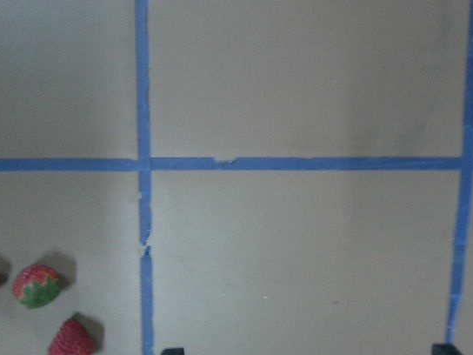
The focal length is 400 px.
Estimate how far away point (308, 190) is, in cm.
30.9
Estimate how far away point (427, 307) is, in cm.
31.9
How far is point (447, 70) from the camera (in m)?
0.29
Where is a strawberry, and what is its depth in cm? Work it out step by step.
Position in the image: (36, 287)
Edges: (26, 268), (47, 303)
Size in the image = sqrt((47 - 26)^2 + (303 - 268)^2) = 41 px
Real size: about 3.1 cm
Depth = focal length * real size / size in the image = 400 * 3.1 / 41 = 30.2 cm
